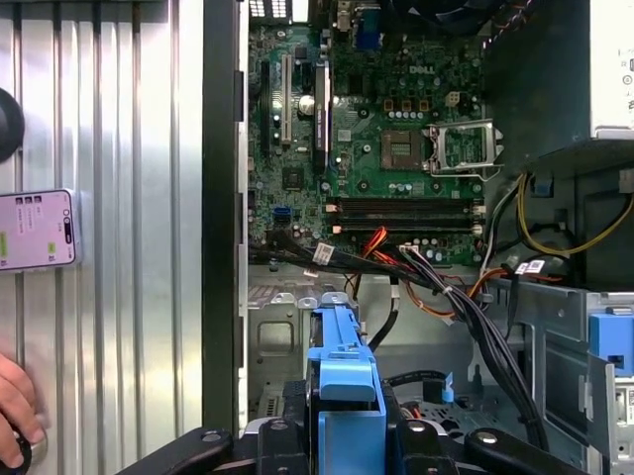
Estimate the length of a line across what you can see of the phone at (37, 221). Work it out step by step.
Real size ≈ 7.5 cm
Edges: (35, 192), (41, 267)
Size in the image = √((41 - 35)² + (267 - 192)²) = 75 px
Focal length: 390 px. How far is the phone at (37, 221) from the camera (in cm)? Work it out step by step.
Depth = focal length · real size / size in the image = 390 · 7.5 / 75 = 39.0 cm
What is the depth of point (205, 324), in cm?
23.4
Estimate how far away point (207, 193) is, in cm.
23.5
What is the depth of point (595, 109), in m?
0.269
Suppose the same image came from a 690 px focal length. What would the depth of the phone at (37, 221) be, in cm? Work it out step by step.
Depth = focal length · real size / size in the image = 690 · 7.5 / 75 = 69.0 cm
